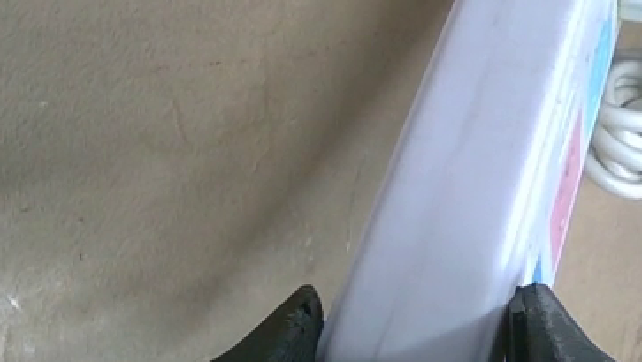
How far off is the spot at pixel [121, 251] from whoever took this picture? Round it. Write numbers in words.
twenty centimetres
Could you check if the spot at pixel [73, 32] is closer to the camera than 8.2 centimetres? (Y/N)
N
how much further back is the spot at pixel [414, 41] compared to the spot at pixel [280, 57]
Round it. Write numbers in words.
three centimetres
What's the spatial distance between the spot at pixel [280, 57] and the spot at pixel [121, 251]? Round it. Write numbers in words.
seven centimetres
